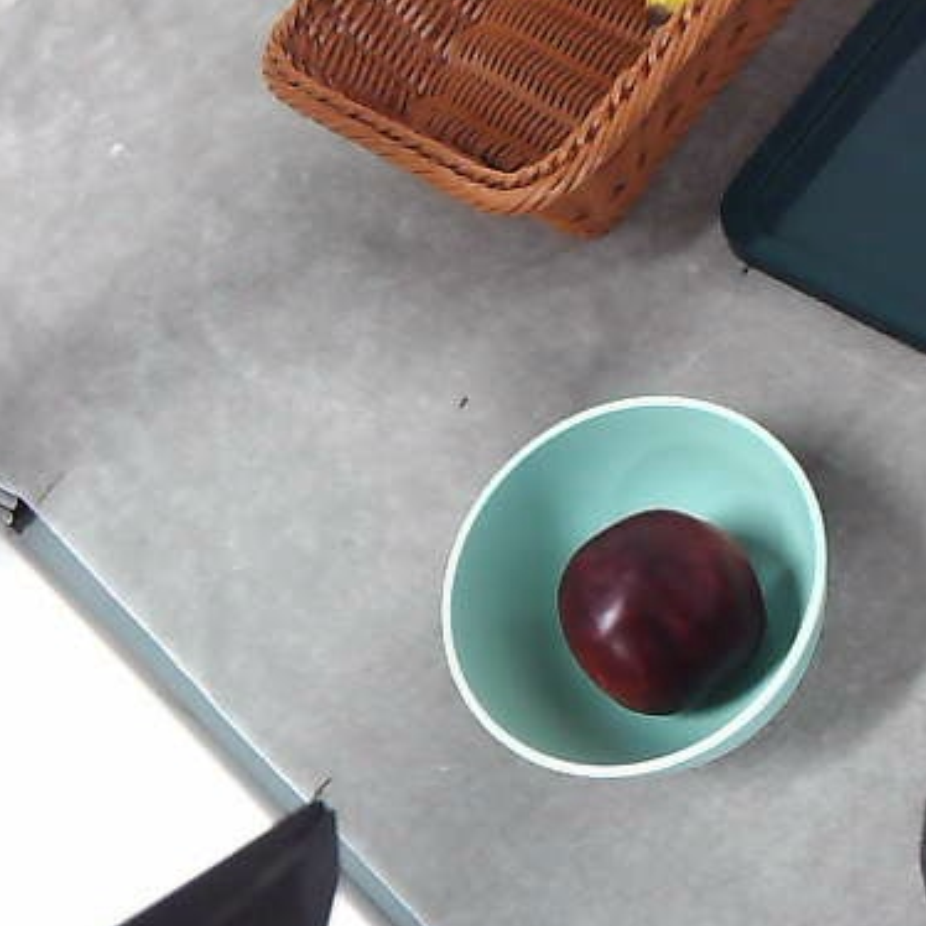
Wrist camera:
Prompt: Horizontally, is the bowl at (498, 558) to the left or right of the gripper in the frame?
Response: left

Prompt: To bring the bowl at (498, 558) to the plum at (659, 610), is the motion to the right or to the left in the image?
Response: right

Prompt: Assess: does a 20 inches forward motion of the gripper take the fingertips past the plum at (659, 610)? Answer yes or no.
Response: yes

